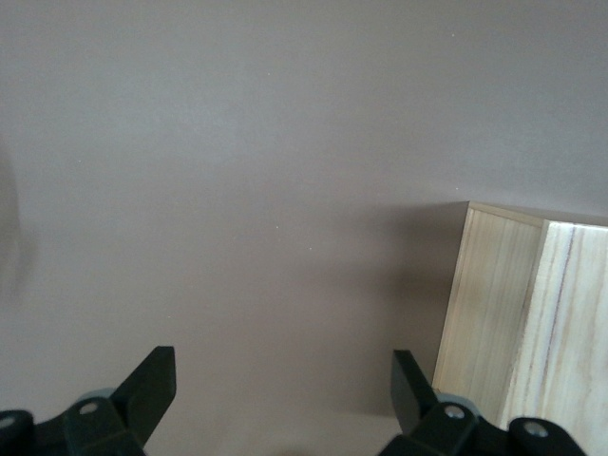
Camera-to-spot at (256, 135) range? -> 0.596 m, roughly.
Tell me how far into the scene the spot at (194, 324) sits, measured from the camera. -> I'd say 0.656 m.
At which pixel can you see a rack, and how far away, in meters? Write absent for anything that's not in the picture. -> absent
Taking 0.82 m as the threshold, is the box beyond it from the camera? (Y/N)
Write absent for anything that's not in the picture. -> N
